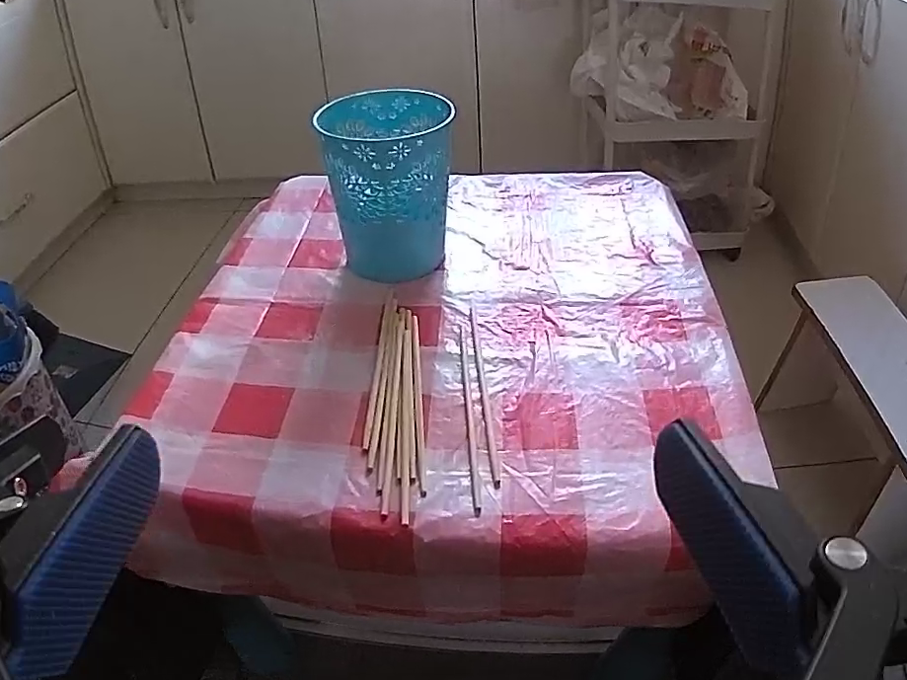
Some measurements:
> Would shoving the red-and-white checked cloth at (285, 411) leftward bring it closer to the middle of the picture?
No
> If you stood opposite the camera facing the lens, which side is the white cart on, left or right?
Left
> If the camera panned left, would the white cart's distance from the centre of the view grow?
Yes
